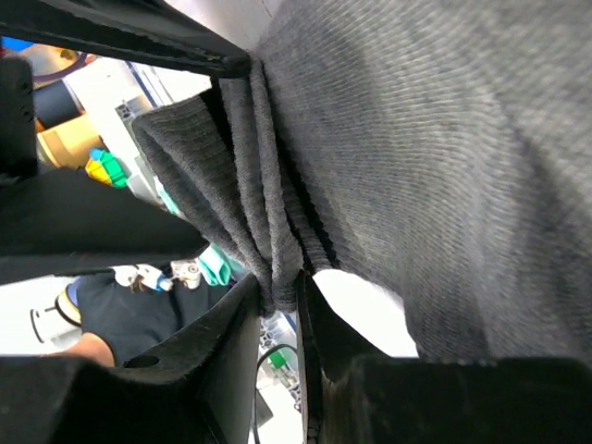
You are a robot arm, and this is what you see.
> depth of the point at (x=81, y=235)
Seen from the camera, the point at (x=81, y=235) lies at a depth of 0.130 meters.
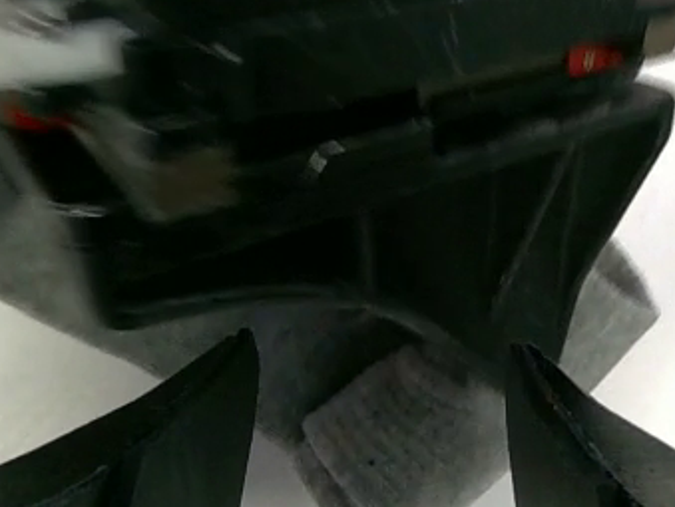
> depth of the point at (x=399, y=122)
Seen from the camera, the point at (x=399, y=122) lies at a depth of 0.101 meters.
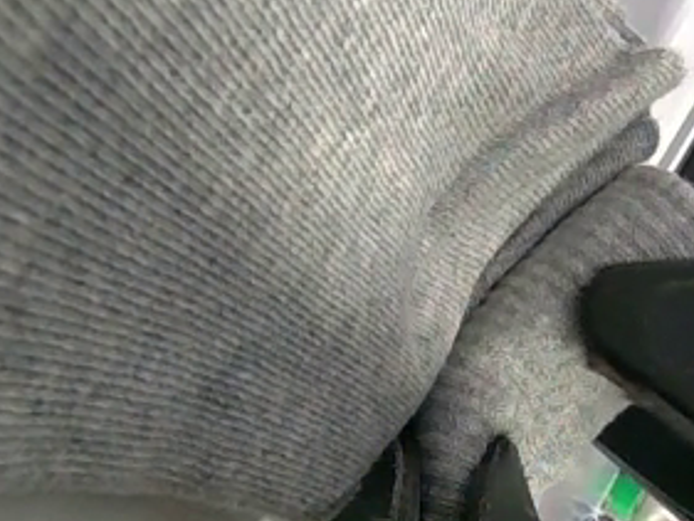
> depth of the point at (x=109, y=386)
Seen from the camera, the point at (x=109, y=386) lies at a depth of 0.091 meters.
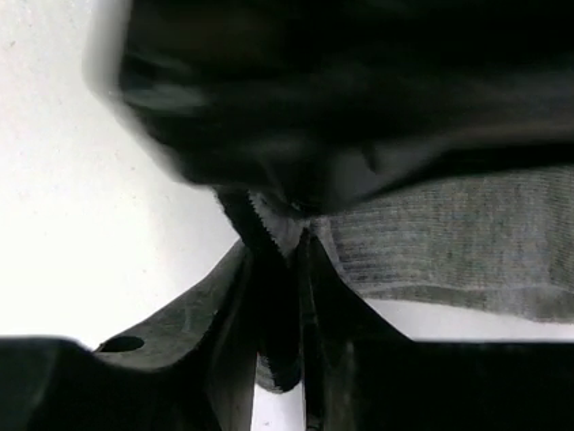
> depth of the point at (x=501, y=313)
Seen from the camera, the point at (x=501, y=313) lies at a depth of 0.154 meters.
